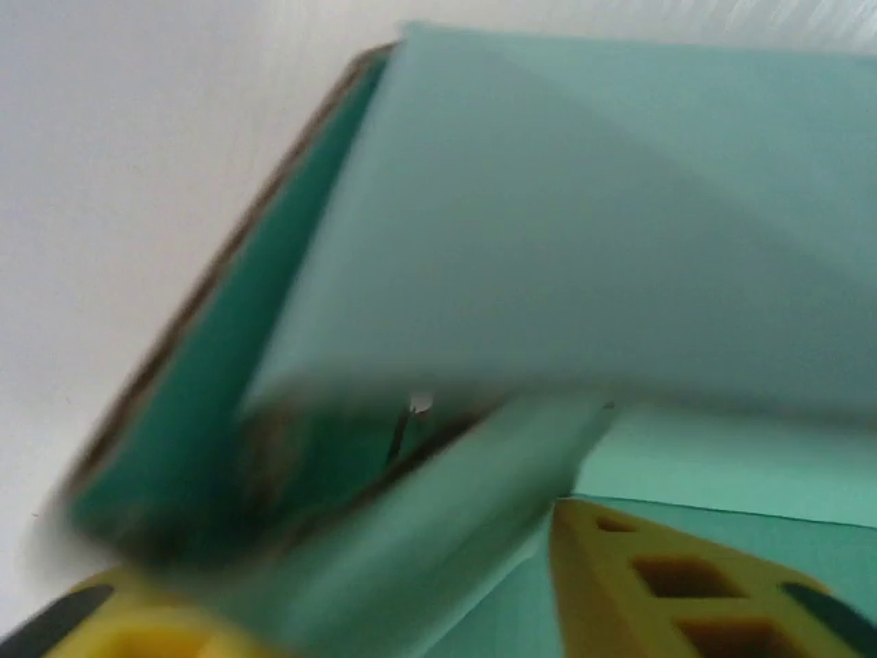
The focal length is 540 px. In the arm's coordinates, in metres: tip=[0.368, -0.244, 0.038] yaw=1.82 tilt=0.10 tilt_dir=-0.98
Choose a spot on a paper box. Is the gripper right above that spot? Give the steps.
Paper box: pixel (617, 206)
Spot straight below the gripper: (445, 528)
Error right in the picture ≈ 0.025 m
Error up in the picture ≈ 0.051 m
Picture right, in the arm's axes = (cos(yaw), sin(yaw)) = (cos(1.82), sin(1.82)) = (-0.247, 0.969)
Picture up, in the arm's axes = (-sin(yaw), cos(yaw)) = (-0.969, -0.247)
Move = error right × picture right + error up × picture up = 0.025 × (-0.247, 0.969) + 0.051 × (-0.969, -0.247) = (-0.056, 0.012) m
Target = tip + move = (0.368, -0.244) + (-0.056, 0.012) = (0.312, -0.232) m
Distance to move = √((-0.056)² + 0.012²) = 0.057 m
Lined up (within 0.02 m)? 0.057 ≥ 0.02, so no
